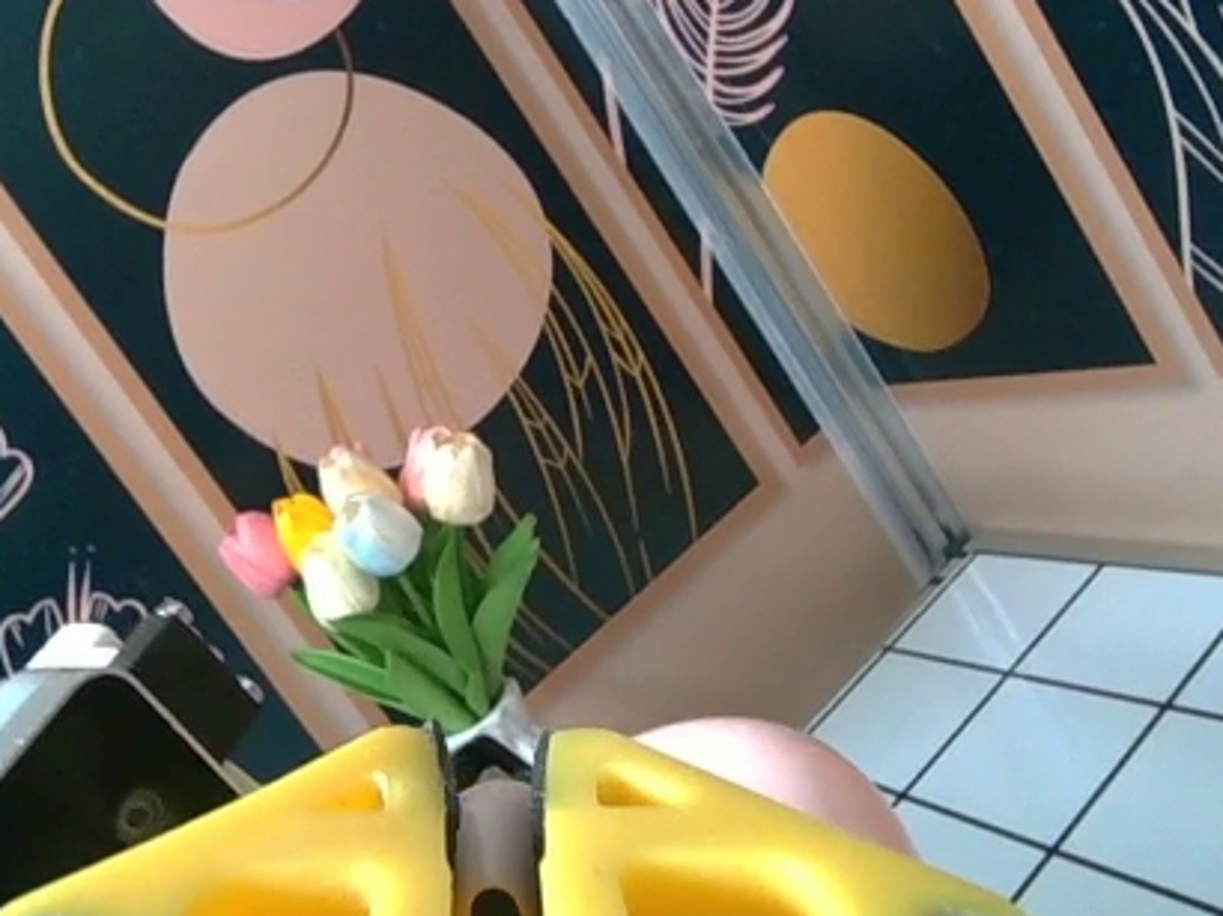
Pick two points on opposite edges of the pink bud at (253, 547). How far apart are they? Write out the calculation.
Real size ≈ 3.9 cm
Edge pixels: (234, 528), (289, 583)
Apparent size = √((289 − 234)² + (583 − 528)²) = 78 px
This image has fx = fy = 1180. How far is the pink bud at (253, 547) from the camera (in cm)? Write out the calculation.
Depth = focal length × real size / apparent size = 1180 × 3.9 / 78 = 59.0 cm
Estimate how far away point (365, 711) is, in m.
0.721
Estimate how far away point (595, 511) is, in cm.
79.3
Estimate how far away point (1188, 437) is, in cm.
65.7
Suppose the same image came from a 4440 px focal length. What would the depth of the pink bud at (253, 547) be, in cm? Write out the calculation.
Depth = focal length × real size / apparent size = 4440 × 3.9 / 78 = 222.0 cm
